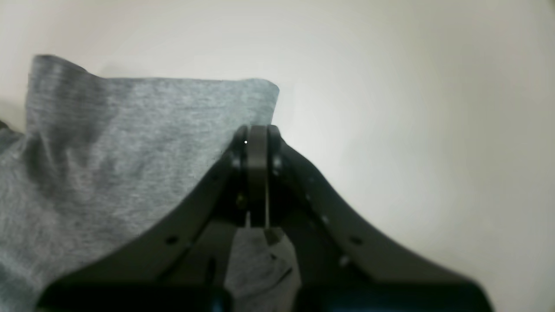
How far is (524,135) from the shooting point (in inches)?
6.74

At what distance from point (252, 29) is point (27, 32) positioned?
157 millimetres

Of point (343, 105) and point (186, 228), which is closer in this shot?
point (186, 228)

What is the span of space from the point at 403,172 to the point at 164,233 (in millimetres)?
156

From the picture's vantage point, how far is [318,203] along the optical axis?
0.07m

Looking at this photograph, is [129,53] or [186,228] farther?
[129,53]

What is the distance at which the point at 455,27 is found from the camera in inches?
6.95

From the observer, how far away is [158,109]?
0.15 metres

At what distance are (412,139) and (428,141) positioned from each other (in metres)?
0.01

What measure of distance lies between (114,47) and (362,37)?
0.575 ft

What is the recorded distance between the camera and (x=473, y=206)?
0.16 meters

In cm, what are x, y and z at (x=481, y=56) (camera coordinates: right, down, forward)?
(15.3, -7.4, 17.5)

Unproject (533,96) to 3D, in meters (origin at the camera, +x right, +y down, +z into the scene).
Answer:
(0.192, -0.045, 0.175)

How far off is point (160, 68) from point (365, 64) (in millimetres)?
144

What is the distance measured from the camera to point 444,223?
16.2 centimetres

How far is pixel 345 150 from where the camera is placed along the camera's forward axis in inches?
6.44

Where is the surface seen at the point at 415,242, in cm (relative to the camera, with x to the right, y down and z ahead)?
(9.4, 5.9, 16.0)

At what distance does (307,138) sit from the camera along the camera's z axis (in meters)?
0.16

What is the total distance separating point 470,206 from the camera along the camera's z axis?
164 millimetres

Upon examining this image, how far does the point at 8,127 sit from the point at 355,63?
239 mm
